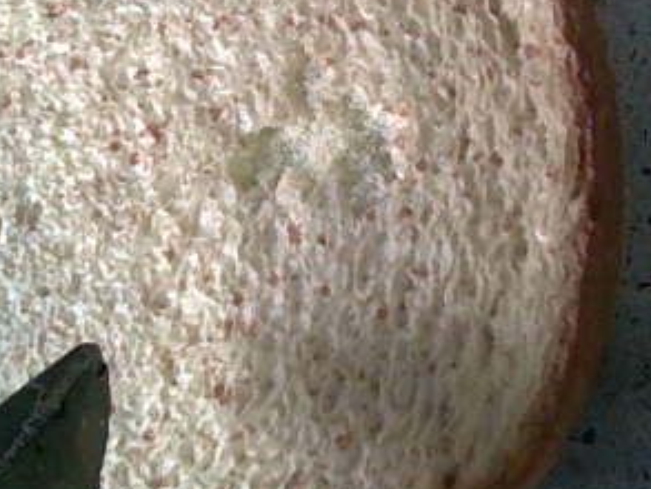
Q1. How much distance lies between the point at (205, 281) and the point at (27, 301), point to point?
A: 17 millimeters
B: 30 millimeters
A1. B

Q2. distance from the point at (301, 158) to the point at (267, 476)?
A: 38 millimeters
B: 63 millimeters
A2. A

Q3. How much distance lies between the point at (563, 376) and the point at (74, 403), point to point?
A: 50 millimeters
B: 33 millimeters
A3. A

